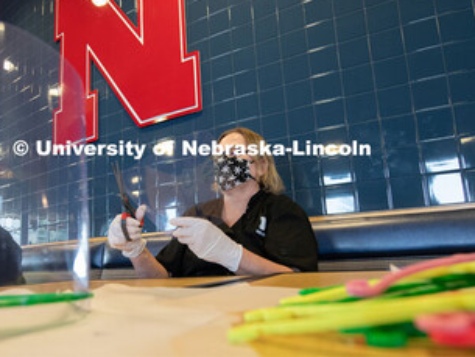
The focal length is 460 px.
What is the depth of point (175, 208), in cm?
167.3
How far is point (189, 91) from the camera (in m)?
1.686
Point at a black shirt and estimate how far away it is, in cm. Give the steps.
Location: (254, 234)
Endpoints: (156, 256), (310, 228)
Size in the image = sqrt((310 - 156)**2 + (256 - 228)**2) = 157 px
Physical size ~ 40.6 cm
Distance = focal length * physical size / size in the image = 460 * 40.6 / 157 = 119.0 cm
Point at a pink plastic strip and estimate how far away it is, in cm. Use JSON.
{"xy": [421, 267], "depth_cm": 34.4}
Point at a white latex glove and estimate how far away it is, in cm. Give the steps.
Location: (207, 242)
Endpoints: (172, 219), (240, 262)
Size in the image = sqrt((240 - 172)**2 + (262 - 219)**2) = 80 px
Physical size ~ 17.1 cm
Distance = focal length * physical size / size in the image = 460 * 17.1 / 80 = 98.3 cm
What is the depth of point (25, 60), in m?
0.540
